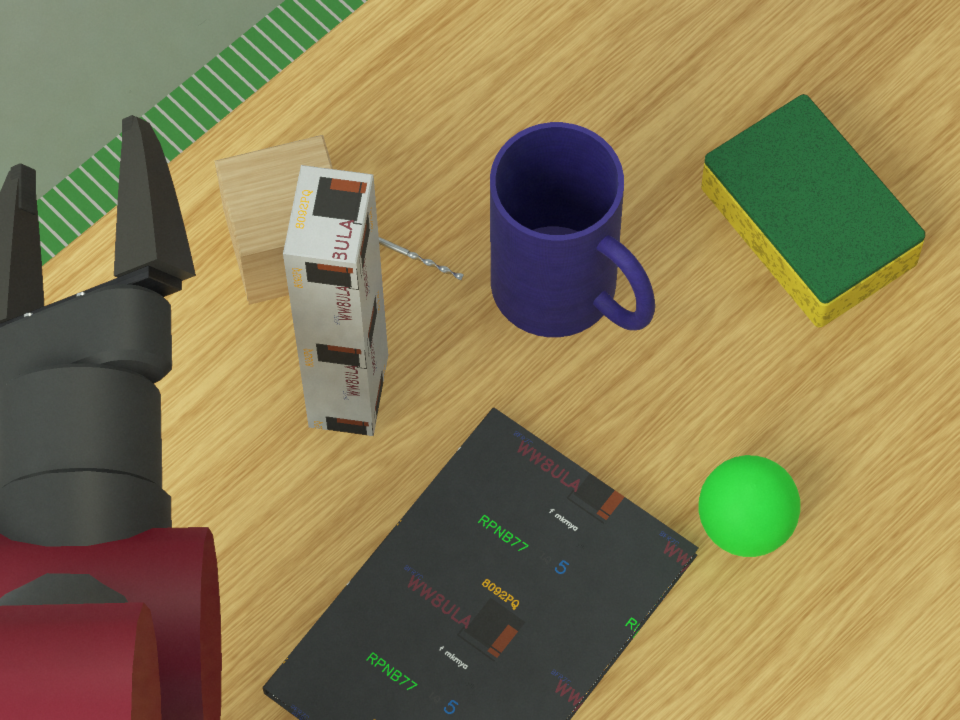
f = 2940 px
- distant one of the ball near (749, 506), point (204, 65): Point (204, 65)
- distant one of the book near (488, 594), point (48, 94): Point (48, 94)
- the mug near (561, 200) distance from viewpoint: 1.59 meters
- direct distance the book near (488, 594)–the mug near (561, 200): 0.22 meters
